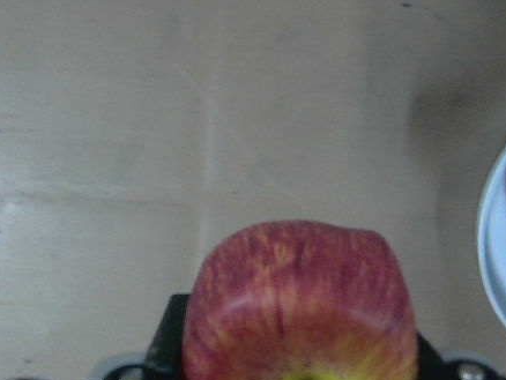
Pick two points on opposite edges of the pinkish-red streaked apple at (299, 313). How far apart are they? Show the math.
Physical span ≈ 5.2 cm
Edges: (186, 313), (413, 313)
Span in pixels = 413 − 186 = 227 px
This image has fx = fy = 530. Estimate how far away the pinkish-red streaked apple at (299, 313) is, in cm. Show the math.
Depth = focal length × physical span ÷ span in pixels = 530 × 5.2 ÷ 227 = 12.1 cm
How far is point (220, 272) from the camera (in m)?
0.127
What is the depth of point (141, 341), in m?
0.320
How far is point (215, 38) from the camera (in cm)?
29.6
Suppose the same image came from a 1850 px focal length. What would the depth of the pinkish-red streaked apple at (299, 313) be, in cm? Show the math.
Depth = focal length × physical span ÷ span in pixels = 1850 × 5.2 ÷ 227 = 42.4 cm
